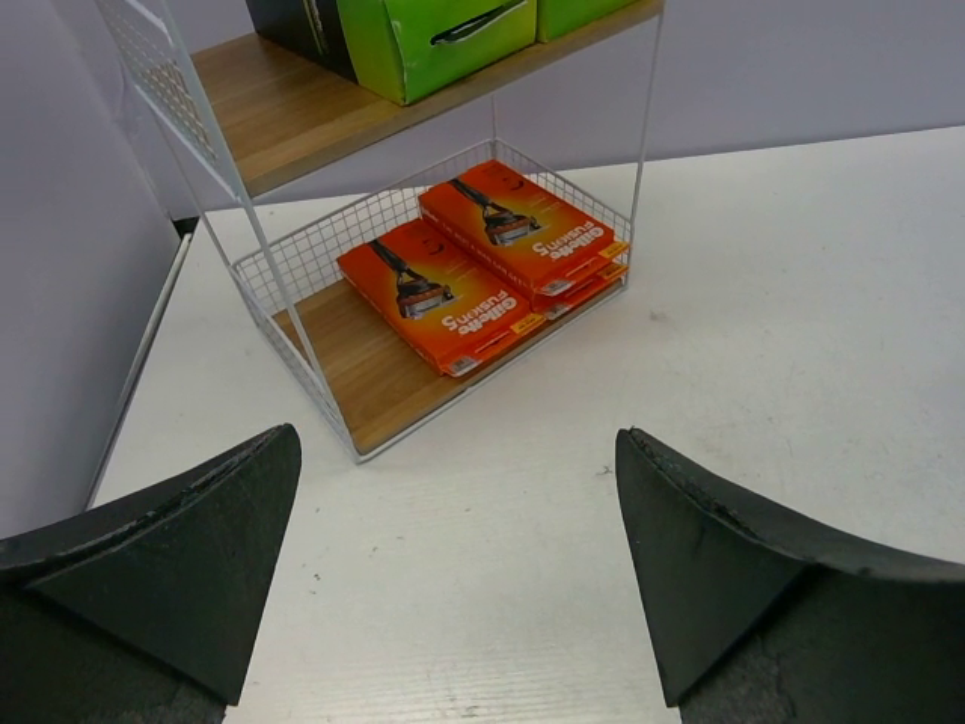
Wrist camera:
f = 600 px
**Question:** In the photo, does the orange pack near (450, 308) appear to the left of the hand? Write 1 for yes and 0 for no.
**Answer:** 1

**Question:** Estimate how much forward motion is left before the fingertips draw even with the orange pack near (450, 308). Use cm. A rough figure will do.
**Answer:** about 28 centimeters

